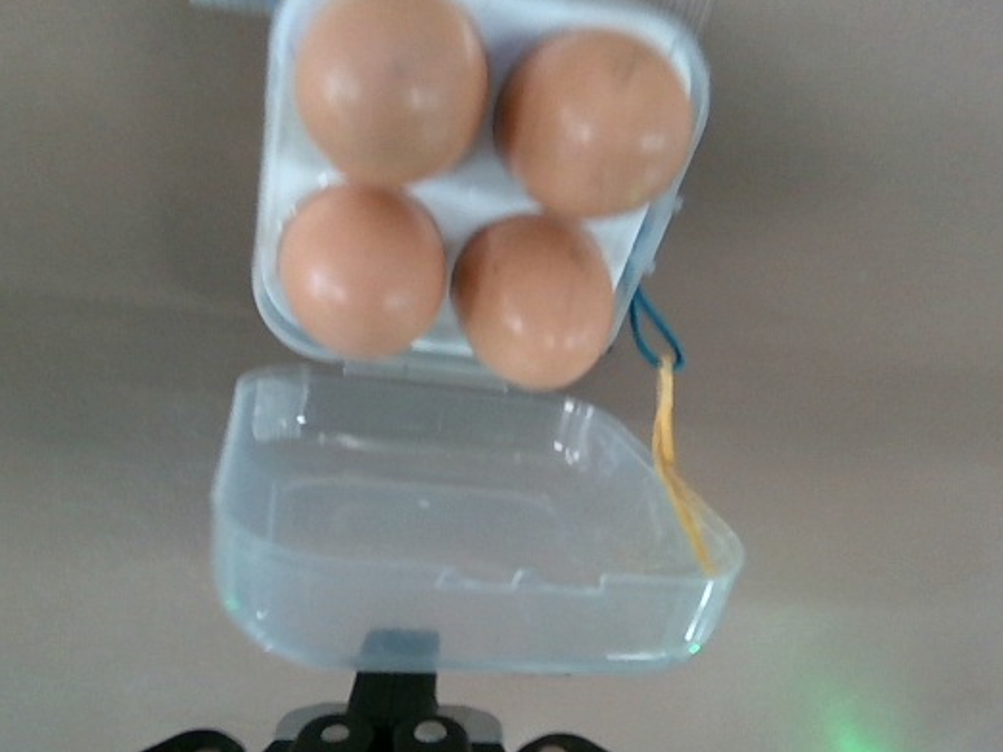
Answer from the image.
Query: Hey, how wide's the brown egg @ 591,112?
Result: approximately 4.3 cm
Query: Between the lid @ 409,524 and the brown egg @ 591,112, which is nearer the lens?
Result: the brown egg
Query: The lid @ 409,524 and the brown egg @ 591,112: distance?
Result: approximately 11.3 cm
